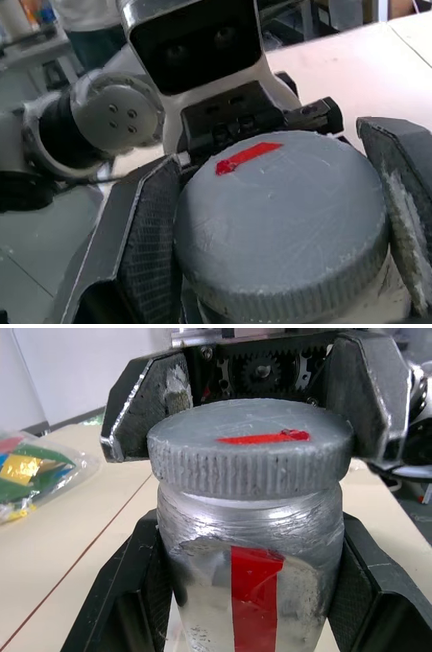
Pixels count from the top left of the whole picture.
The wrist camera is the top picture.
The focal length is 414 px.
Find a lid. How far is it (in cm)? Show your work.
Position in the image: (284, 223)
Edge pixels: (175, 228), (388, 228)
Size in pixels = 388 - 175 = 213 px
Physical size ≈ 4.3 cm
Depth = focal length * physical size / size in pixels = 414 * 4.3 / 213 = 8.4 cm
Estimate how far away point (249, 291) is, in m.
0.072
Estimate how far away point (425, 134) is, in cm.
7.5
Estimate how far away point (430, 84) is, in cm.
49.5
